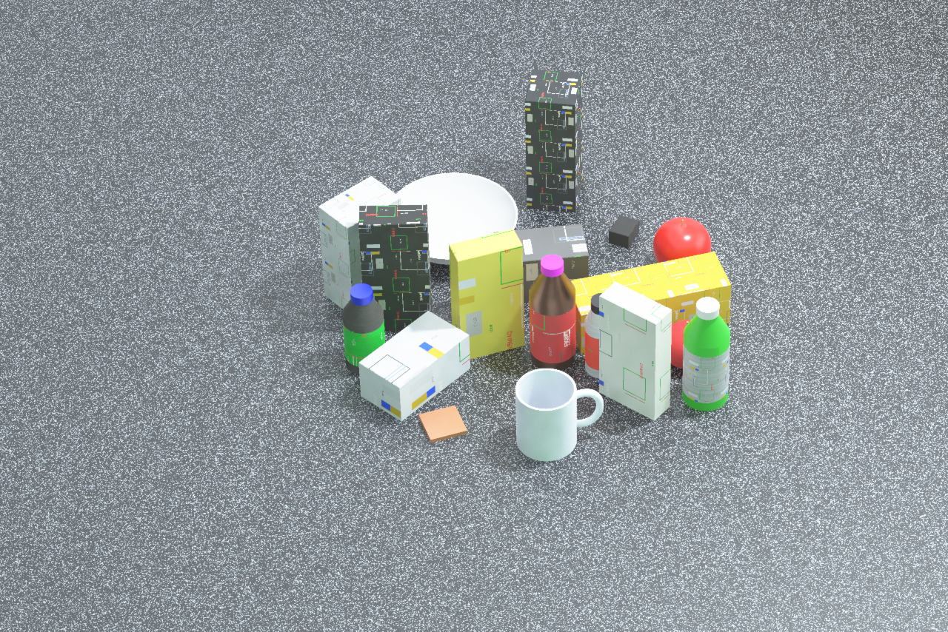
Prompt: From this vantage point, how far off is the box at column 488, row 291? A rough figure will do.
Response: 4.5 m.

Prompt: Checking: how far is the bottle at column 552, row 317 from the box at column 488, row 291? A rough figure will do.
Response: 0.1 m.

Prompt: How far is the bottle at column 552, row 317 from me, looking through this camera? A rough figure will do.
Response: 4.4 m.

